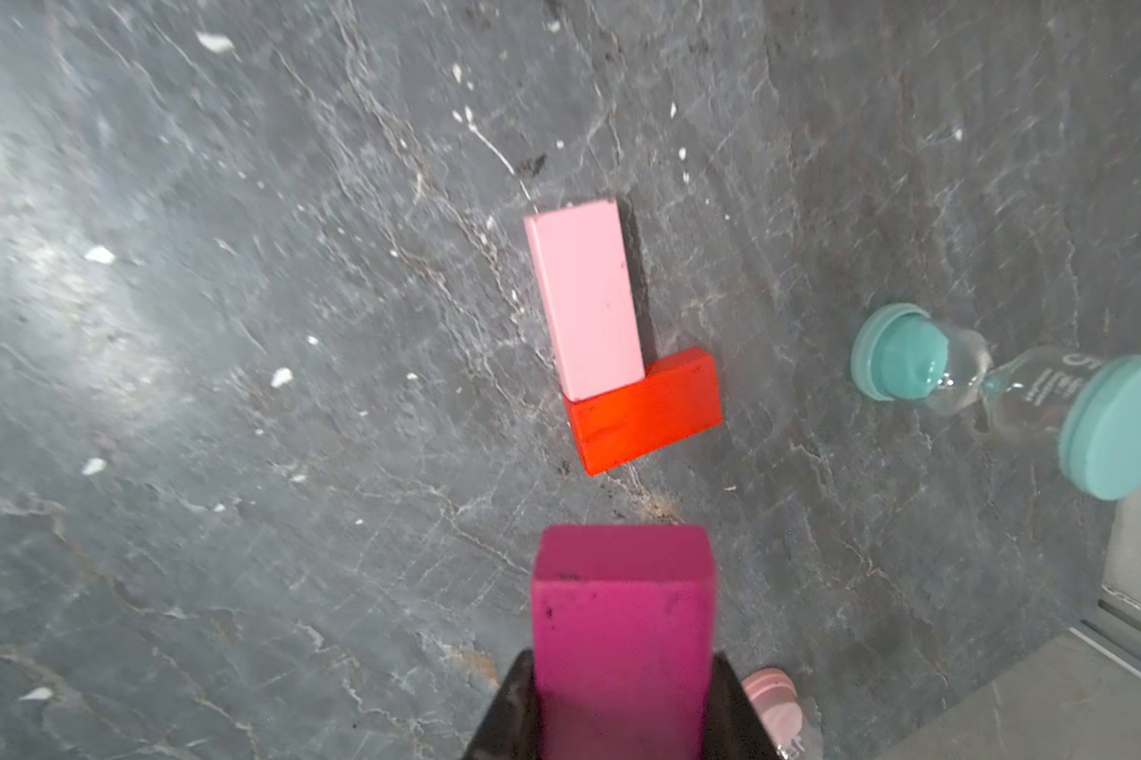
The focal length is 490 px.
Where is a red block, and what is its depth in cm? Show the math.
Pixel: (644, 413)
Endpoints: (575, 439), (718, 380)
Size in pixels = sqrt((718 - 575)^2 + (439 - 380)^2) = 155 px
Physical size: about 6.0 cm
Depth = focal length * physical size / size in pixels = 490 * 6.0 / 155 = 19.0 cm
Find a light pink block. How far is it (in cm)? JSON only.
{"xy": [586, 301], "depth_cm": 16.6}
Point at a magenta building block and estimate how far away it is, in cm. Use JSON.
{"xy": [620, 603], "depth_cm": 7.4}
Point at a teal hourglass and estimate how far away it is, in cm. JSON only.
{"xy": [1016, 398], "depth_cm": 17.0}
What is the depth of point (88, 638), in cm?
16.0
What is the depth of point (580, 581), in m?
0.074
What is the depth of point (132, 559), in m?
0.157
